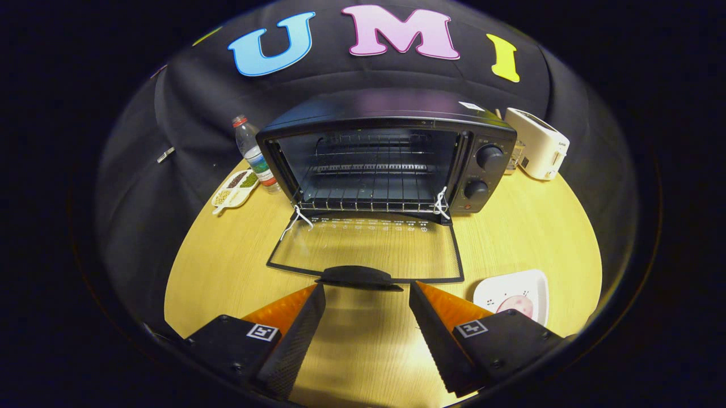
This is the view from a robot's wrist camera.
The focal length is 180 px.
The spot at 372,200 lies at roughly 26.5 cm from the camera.
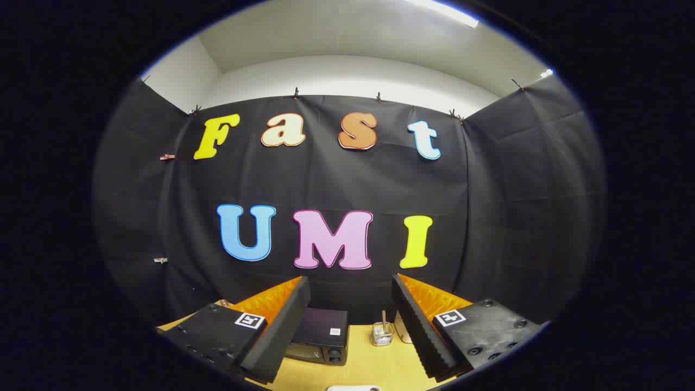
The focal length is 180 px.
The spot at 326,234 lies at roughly 74.5 cm from the camera.
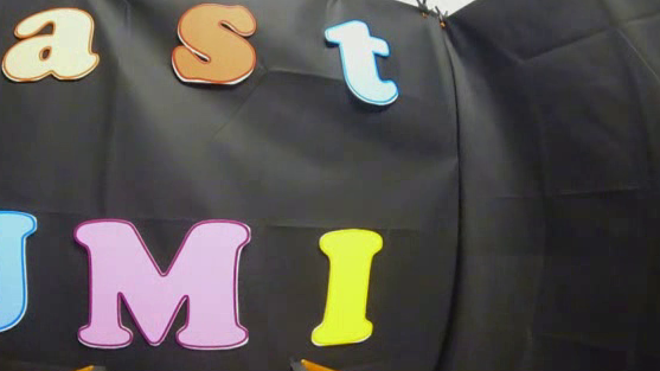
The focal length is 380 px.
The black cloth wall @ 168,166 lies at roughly 70.9 cm from the camera.
